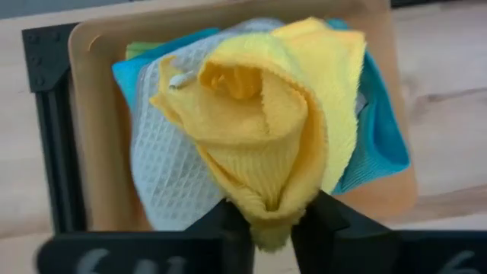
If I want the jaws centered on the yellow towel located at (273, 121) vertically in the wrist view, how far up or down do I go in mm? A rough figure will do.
up: 34

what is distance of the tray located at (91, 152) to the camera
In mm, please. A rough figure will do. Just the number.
214

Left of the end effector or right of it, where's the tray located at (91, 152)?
left

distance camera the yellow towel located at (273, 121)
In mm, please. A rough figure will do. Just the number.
80

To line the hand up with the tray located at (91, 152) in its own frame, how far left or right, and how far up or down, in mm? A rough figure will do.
left: 145, down: 28

